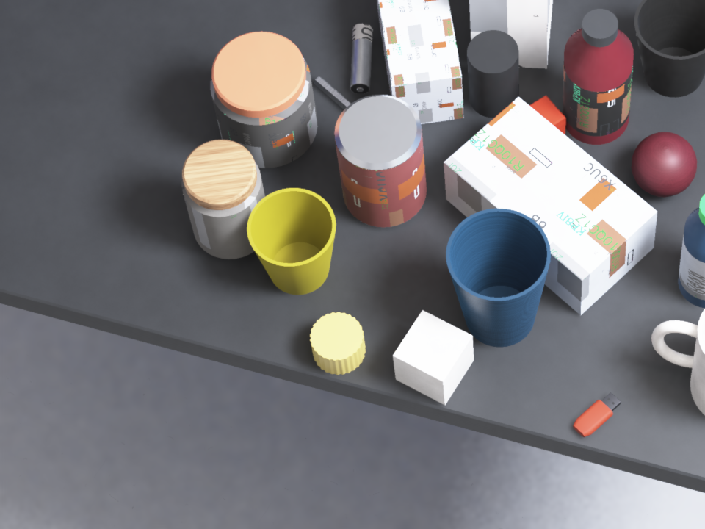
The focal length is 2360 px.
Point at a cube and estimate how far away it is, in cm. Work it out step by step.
Pixel: (433, 357)
Opposite edges: (416, 389), (450, 325)
Size in pixels = sqrt((450 - 416)^2 + (389 - 325)^2) = 72 px
Real size: about 6.3 cm
Distance from the camera = focal length * real size / size in pixels = 2360 * 6.3 / 72 = 206.5 cm
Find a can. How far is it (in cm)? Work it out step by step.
Pixel: (381, 160)
Opposite edges: (338, 164), (424, 157)
Size in pixels = sqrt((424 - 338)^2 + (164 - 157)^2) = 86 px
Real size: about 7.3 cm
Distance from the camera = focal length * real size / size in pixels = 2360 * 7.3 / 86 = 200.3 cm
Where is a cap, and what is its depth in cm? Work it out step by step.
Pixel: (338, 343)
Opposite edges: (333, 312), (342, 374)
Size in pixels = sqrt((342 - 333)^2 + (374 - 312)^2) = 63 px
Real size: about 5.3 cm
Distance from the camera = focal length * real size / size in pixels = 2360 * 5.3 / 63 = 198.5 cm
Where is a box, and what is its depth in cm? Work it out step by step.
Pixel: (557, 198)
Opposite edges: (472, 137), (627, 271)
Size in pixels = sqrt((627 - 472)^2 + (271 - 137)^2) = 205 px
Real size: about 17.6 cm
Distance from the camera = focal length * real size / size in pixels = 2360 * 17.6 / 205 = 202.6 cm
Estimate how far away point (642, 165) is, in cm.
203.5
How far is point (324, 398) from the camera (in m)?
2.88
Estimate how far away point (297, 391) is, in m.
2.88
